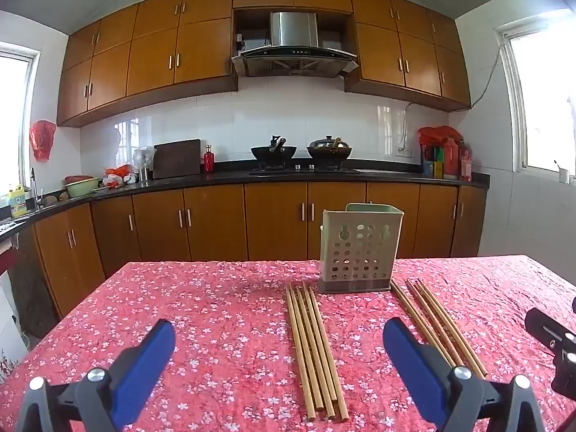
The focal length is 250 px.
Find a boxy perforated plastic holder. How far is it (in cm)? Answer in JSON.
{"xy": [357, 251], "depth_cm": 40.4}
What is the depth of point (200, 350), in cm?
29.3
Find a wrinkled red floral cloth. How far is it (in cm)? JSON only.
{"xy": [220, 353], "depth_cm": 29.1}
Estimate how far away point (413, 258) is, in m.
1.711
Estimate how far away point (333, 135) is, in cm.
192.4
